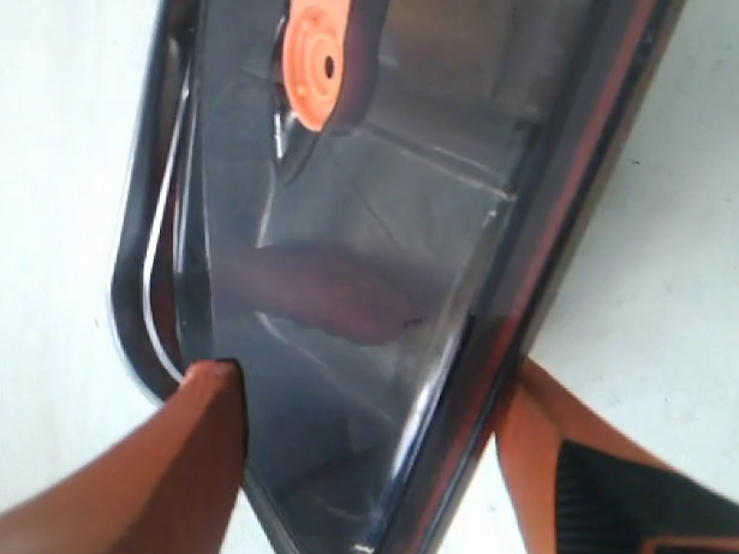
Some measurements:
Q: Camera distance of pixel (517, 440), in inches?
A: 4.2 in.
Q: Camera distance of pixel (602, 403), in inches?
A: 7.4 in.
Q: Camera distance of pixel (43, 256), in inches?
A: 14.6 in.
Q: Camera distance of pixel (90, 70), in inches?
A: 12.7 in.
